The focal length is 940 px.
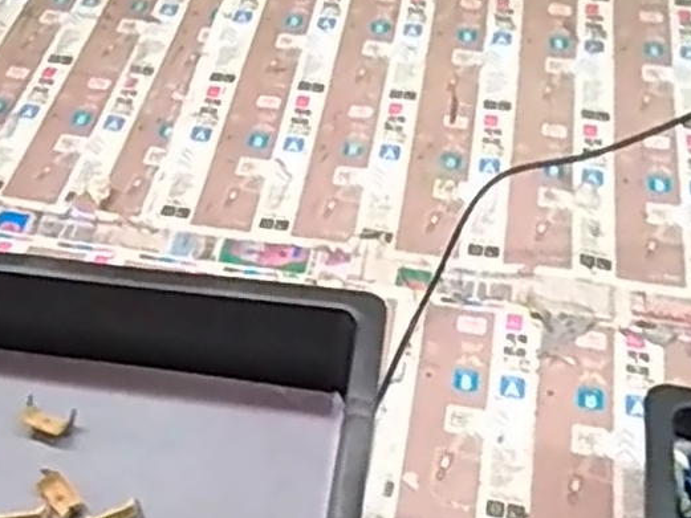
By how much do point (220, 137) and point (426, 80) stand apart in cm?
23.1

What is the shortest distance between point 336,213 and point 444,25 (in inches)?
12.19

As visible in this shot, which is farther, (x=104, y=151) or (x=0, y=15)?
(x=0, y=15)

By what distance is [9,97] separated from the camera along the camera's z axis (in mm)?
1022

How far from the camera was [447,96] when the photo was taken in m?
1.006

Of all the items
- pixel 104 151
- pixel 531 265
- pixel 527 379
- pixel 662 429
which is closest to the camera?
pixel 662 429

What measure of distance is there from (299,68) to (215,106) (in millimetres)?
107

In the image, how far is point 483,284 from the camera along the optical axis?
33.42 inches

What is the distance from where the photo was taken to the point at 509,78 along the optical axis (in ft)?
3.374

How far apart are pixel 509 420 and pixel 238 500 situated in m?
0.269

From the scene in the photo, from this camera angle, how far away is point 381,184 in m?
0.928

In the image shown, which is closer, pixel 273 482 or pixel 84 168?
pixel 273 482

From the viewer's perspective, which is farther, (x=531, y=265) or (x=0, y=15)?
(x=0, y=15)

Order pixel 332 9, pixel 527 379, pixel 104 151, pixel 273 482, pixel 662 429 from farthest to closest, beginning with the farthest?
pixel 332 9, pixel 104 151, pixel 527 379, pixel 662 429, pixel 273 482

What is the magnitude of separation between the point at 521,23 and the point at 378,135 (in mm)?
245

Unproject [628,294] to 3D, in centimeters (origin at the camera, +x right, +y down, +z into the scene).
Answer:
(24.3, 3.1, 84.0)

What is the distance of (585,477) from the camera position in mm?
730

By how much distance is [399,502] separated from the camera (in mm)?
713

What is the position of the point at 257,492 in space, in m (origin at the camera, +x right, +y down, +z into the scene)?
(-0.055, 0.147, 0.585)

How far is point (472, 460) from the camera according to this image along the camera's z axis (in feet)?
2.426

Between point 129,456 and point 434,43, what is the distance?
24.78 inches

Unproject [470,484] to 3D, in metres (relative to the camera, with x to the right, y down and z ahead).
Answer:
(0.094, 0.172, 0.726)

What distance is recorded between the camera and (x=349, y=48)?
1053 millimetres
